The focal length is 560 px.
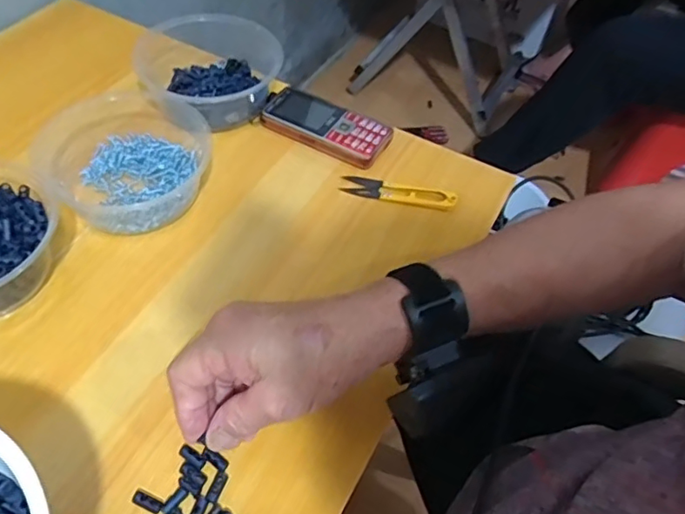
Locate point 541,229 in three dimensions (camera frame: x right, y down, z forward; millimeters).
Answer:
(120, -16, 347)

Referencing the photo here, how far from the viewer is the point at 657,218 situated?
13.13 inches

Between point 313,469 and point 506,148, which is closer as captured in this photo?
point 313,469

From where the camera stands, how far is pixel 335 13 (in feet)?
4.875

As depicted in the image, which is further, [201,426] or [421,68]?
[421,68]

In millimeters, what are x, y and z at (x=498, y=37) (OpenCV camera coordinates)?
(412, -585, 1531)

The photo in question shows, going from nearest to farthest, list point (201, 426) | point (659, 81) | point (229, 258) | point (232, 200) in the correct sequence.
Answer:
1. point (201, 426)
2. point (229, 258)
3. point (232, 200)
4. point (659, 81)

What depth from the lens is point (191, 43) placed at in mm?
648

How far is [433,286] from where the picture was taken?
32.5 cm

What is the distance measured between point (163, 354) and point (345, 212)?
8.07 inches

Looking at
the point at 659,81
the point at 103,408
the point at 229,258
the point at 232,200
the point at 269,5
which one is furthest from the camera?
the point at 269,5

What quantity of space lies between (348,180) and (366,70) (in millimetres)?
957

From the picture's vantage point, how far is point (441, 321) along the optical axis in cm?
32.4

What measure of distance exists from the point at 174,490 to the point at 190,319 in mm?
131

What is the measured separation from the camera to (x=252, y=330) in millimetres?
309

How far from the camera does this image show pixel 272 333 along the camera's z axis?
30.7cm

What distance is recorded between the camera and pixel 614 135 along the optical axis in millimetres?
1335

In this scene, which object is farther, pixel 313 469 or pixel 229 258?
pixel 229 258

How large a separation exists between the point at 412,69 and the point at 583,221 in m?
1.356

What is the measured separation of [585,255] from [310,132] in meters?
0.303

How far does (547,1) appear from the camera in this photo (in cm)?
161.2

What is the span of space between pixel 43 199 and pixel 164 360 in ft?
0.531

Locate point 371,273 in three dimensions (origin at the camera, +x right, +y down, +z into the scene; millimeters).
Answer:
(24, 15, 474)
